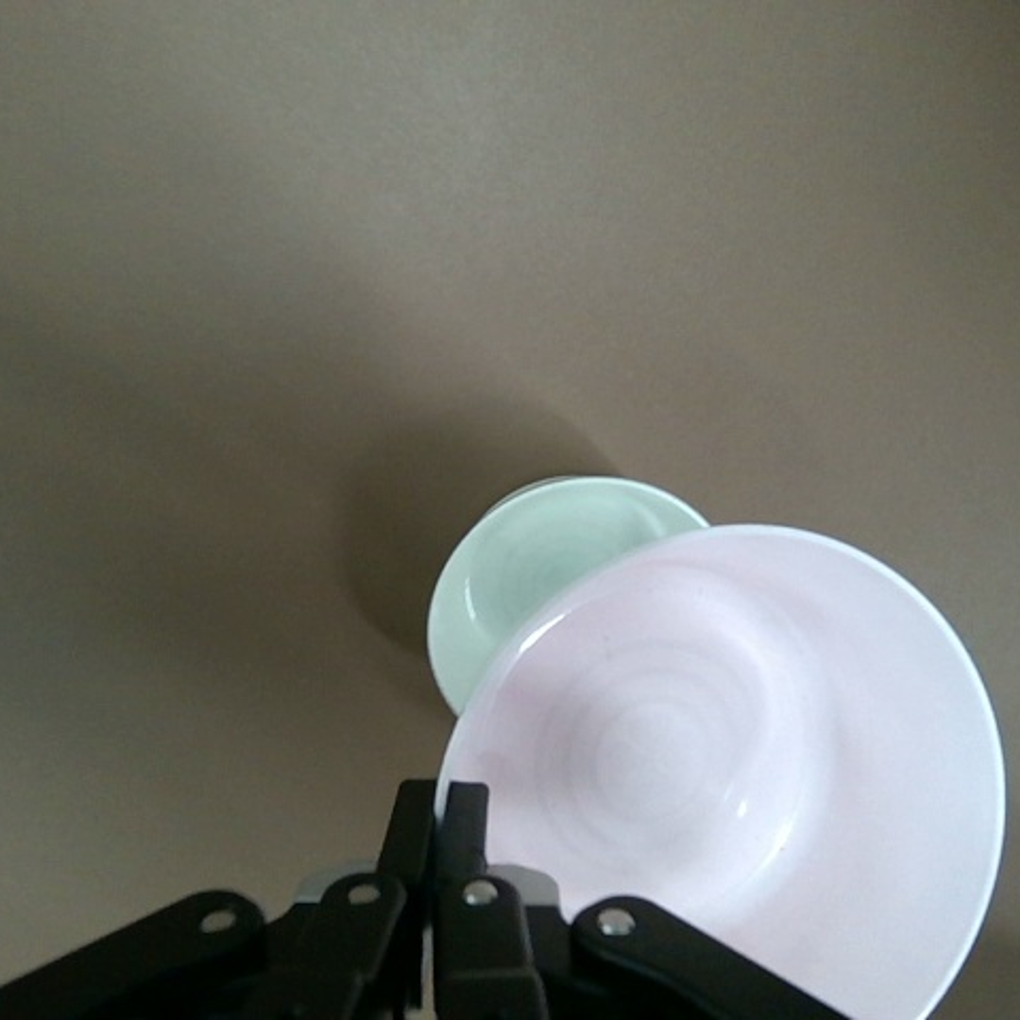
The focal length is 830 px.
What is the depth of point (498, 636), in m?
0.33
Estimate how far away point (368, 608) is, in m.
0.35
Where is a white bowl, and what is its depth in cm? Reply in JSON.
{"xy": [738, 732], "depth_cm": 20.0}
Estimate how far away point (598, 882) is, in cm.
19.8
